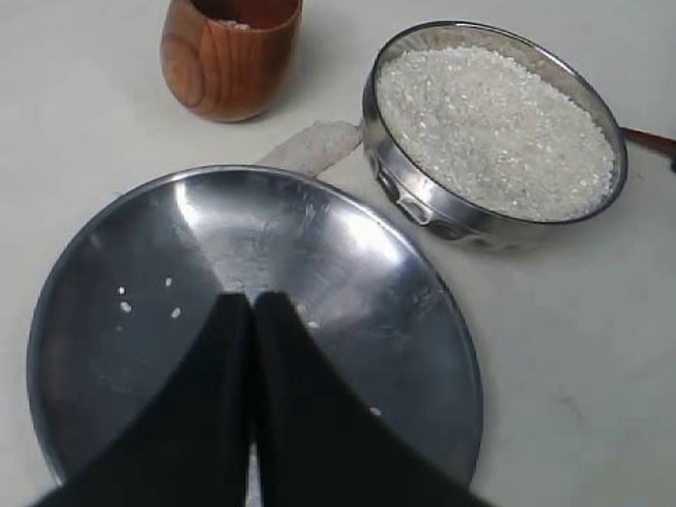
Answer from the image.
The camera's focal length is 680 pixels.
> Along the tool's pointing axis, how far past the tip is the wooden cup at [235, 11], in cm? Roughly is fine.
~31 centimeters
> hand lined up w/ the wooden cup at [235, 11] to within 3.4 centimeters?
Yes
